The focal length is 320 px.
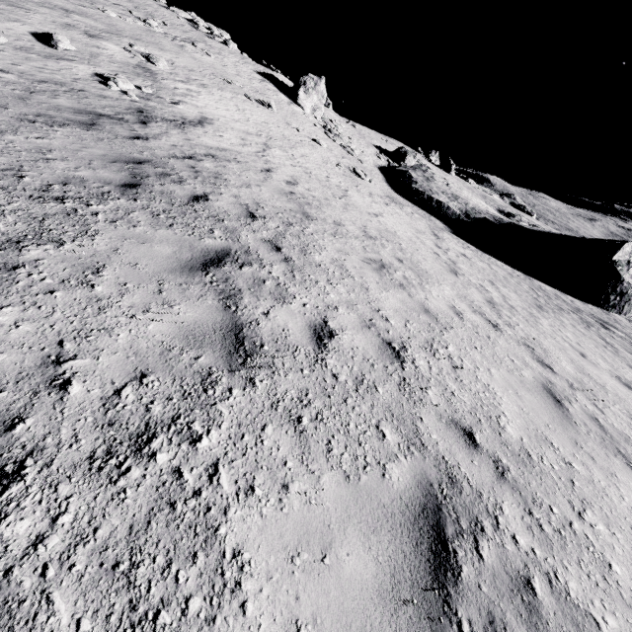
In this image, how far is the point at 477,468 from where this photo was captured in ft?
10.4

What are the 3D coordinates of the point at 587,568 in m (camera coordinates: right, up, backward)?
(2.31, -2.15, -2.69)

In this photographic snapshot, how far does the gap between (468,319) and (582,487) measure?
148 inches

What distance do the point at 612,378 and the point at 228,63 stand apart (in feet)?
110

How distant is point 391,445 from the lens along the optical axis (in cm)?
302

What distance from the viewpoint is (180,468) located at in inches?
86.6

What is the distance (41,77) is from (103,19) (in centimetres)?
1571

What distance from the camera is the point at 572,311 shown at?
16.2 m

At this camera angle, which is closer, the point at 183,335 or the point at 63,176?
the point at 183,335

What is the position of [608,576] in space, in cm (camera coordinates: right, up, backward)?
(250, -222, -270)

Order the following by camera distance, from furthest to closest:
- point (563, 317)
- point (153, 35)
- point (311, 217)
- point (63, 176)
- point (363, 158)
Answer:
point (363, 158), point (153, 35), point (563, 317), point (311, 217), point (63, 176)

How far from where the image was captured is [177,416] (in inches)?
98.3

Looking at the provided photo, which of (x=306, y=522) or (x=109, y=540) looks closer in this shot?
(x=109, y=540)

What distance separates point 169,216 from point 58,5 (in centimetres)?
2301

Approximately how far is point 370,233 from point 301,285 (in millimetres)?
5635

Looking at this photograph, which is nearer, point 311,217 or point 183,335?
point 183,335

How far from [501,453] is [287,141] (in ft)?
64.8

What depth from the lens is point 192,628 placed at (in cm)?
162

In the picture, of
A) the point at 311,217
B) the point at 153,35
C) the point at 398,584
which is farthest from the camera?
the point at 153,35

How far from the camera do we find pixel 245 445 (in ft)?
8.21

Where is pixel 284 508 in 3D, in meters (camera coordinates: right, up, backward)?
(-0.22, -1.36, -2.24)

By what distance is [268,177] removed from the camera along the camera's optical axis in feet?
33.6

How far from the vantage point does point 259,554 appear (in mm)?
1969
